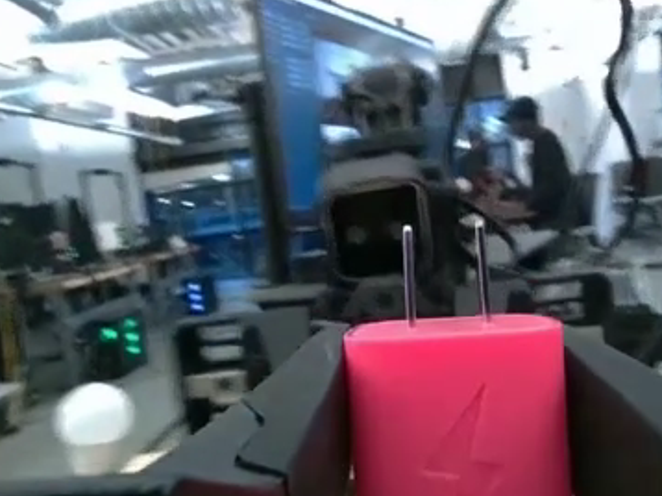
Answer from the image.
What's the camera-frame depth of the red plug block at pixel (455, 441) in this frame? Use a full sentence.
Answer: The red plug block at pixel (455, 441) sits 8.5 cm from the camera.
